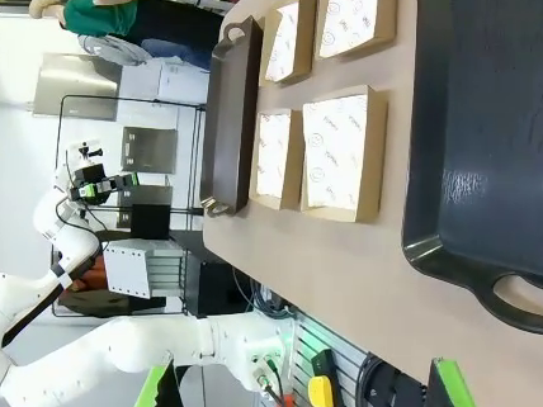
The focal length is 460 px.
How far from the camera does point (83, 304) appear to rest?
373.5 centimetres

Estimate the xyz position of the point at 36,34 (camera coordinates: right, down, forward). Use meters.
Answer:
(-2.218, -1.627, 3.774)

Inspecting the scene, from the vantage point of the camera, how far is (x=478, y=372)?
33.1 cm

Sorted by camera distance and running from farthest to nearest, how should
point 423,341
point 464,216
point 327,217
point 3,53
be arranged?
point 3,53 → point 327,217 → point 423,341 → point 464,216

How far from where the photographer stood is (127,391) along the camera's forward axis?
4.00m

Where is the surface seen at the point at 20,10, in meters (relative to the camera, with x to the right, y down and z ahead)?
(-2.500, -1.969, 3.866)

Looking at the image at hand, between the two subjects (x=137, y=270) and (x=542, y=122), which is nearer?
(x=542, y=122)

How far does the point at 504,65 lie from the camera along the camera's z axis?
12.67 inches

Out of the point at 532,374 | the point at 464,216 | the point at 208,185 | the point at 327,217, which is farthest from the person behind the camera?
the point at 208,185

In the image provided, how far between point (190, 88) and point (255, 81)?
3.57 meters

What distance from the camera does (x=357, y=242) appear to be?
0.52 metres

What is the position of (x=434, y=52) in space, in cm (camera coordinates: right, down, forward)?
(14.5, -13.9, 38.4)

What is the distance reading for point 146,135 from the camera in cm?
411.8

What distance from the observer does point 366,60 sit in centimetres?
51.8

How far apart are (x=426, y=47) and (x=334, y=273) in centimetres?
29.3

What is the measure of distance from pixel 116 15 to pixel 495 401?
2739mm

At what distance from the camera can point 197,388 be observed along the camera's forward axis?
428.7 cm

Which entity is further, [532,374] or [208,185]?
[208,185]

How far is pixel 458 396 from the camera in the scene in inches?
4.00

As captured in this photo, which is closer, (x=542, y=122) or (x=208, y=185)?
(x=542, y=122)

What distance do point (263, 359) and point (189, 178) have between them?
3455 mm

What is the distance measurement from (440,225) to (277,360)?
687mm

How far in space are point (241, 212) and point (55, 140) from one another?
3.58 m
